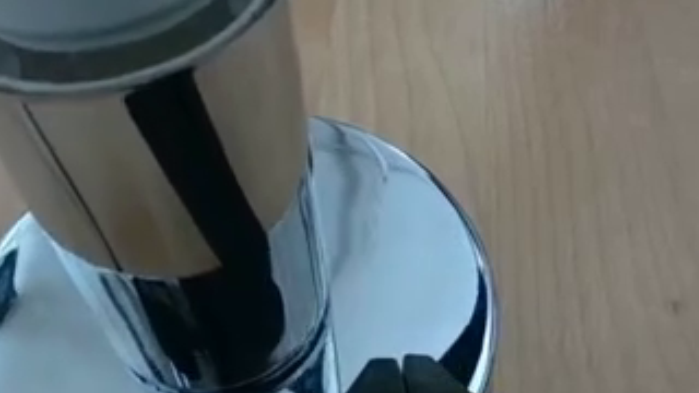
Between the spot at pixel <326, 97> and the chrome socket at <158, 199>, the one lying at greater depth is the spot at pixel <326, 97>.
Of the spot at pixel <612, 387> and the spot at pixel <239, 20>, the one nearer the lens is the spot at pixel <239, 20>.
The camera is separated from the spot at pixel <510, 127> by 16.8 centimeters.
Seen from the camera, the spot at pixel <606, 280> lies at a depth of 13.9 centimeters.
